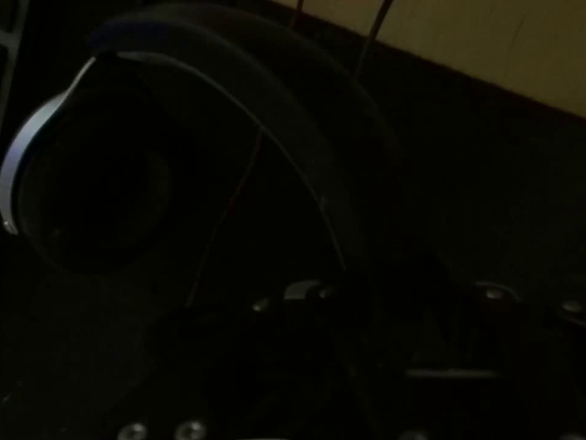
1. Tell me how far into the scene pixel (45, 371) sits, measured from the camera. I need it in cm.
around 35.8 cm
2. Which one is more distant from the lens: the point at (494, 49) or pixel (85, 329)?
pixel (85, 329)
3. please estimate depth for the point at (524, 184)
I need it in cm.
around 29.4 cm
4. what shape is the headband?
it's a curved arch.
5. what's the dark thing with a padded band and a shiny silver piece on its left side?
a pair of headphones
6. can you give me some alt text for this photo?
a dim view of a pair of over-ear headphones on a dark surface, with part of a gripper in front.
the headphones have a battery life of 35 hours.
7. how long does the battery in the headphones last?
35 hours
